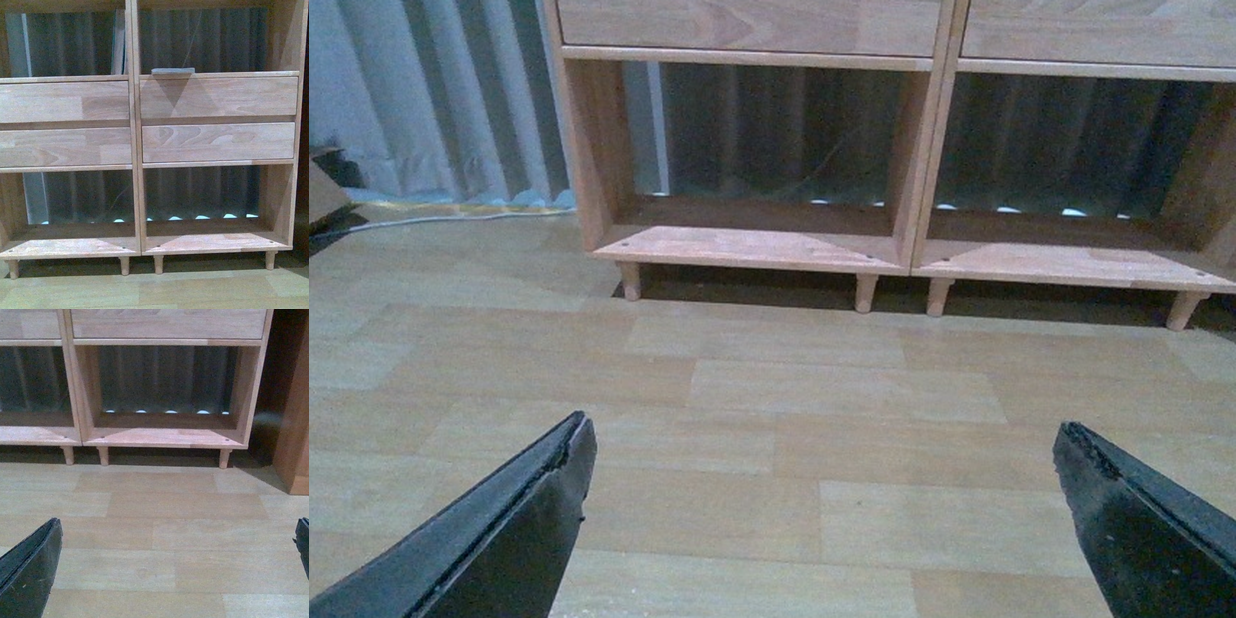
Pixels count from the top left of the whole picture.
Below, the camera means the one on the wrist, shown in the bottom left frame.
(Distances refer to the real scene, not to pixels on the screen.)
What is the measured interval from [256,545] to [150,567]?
0.296m

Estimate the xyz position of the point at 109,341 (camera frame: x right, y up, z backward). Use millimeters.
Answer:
(-132, 359, -846)

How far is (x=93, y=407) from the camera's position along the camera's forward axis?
1103 mm

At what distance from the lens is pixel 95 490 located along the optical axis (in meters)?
0.995

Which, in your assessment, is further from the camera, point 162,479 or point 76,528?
point 162,479

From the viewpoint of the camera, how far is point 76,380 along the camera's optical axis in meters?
0.922

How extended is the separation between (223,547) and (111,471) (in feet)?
1.671

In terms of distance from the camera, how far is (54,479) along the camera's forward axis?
1050 mm

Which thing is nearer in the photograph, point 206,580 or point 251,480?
point 206,580

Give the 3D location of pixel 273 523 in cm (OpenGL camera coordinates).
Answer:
(35.5, -17.9, -85.4)

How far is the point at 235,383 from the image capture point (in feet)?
3.457

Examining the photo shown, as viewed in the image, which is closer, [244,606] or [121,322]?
[244,606]

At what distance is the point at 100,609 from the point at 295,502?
26.93 inches

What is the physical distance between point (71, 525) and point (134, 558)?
22.8cm

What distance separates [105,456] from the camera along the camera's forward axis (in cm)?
109.2

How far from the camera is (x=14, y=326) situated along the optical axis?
2.735 feet

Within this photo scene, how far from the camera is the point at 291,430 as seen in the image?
947mm
